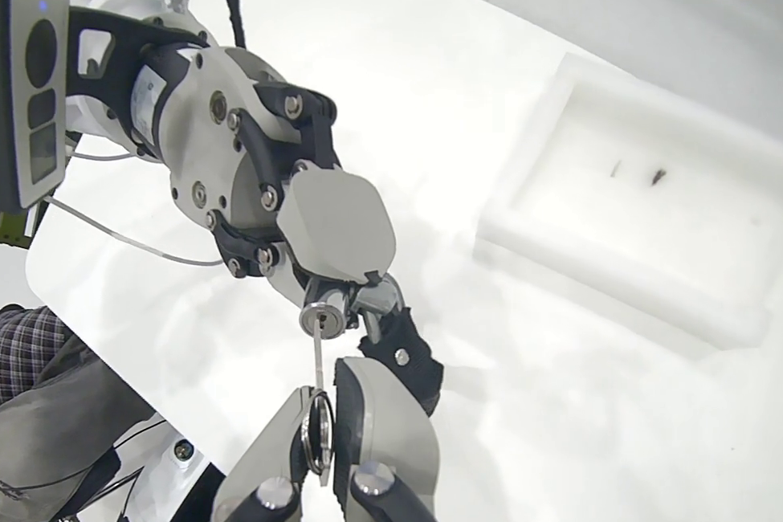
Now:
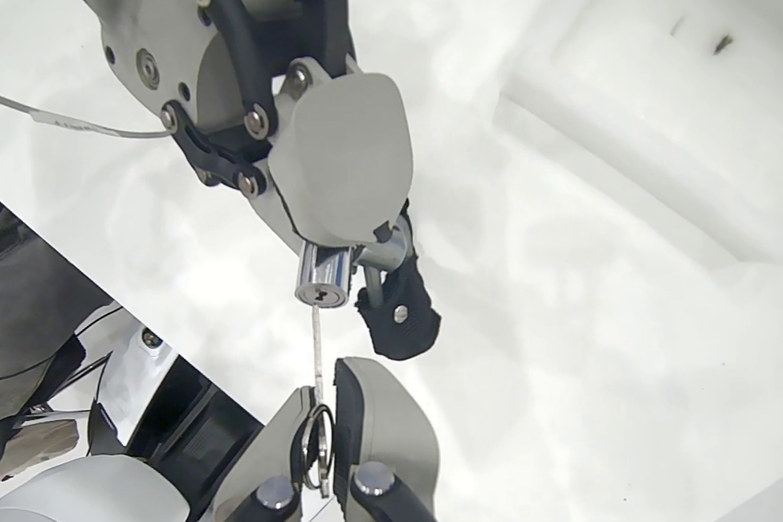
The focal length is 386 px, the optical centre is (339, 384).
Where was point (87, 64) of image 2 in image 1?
[154, 226]
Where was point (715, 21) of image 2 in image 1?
[649, 159]
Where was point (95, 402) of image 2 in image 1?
[122, 516]
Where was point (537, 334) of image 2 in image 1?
[539, 430]
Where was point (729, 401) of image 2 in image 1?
[748, 486]
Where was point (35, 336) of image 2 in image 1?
[78, 446]
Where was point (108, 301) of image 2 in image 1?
[150, 414]
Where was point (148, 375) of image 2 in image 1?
[176, 488]
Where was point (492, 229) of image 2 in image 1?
[484, 338]
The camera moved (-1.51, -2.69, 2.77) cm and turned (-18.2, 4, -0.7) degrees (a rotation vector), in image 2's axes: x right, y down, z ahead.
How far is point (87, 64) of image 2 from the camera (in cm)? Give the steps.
In image 1: (154, 226)
Lens distortion: too large to triangulate
Depth ≈ 36.6 cm
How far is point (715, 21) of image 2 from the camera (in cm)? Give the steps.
In image 1: (649, 159)
Lens distortion: too large to triangulate
Depth ≈ 23.9 cm
